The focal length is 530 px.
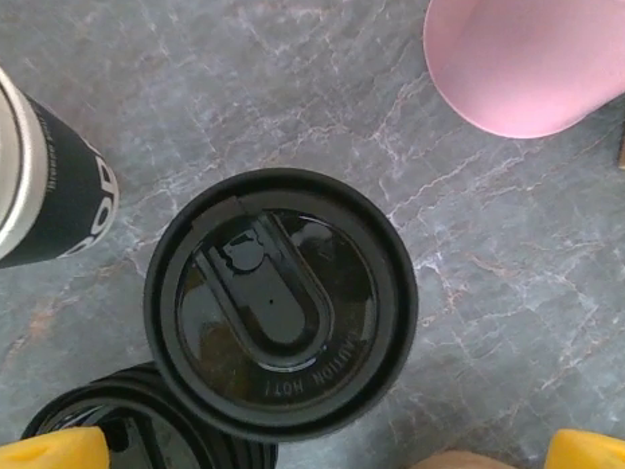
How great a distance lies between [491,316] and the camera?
0.906 ft

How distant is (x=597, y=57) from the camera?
179 mm

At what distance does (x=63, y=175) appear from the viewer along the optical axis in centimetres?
20.8

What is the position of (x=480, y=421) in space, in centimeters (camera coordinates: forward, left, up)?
(27.3, -9.0, -10.0)

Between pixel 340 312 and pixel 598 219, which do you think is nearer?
pixel 340 312

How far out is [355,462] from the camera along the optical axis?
0.27m

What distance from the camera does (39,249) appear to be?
0.22 metres

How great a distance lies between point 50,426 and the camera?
0.679ft

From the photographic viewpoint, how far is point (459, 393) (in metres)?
0.27

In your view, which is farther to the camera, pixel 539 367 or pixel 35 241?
pixel 539 367

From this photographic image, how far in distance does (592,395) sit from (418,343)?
9.8 centimetres

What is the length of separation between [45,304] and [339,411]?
19.5 cm

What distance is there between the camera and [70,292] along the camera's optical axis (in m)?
0.28

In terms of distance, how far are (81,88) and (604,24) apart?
0.25m

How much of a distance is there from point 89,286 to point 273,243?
0.552ft

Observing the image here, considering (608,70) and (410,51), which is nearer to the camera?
(608,70)

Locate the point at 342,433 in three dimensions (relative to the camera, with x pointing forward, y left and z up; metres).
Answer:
(0.275, -0.016, -0.106)

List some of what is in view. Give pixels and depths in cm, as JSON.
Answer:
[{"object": "pink straw cup", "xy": [590, 34], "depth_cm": 16.6}, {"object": "bare worktop", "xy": [229, 20], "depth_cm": 28.8}, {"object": "takeout coffee", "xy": [282, 304], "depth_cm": 15.7}]
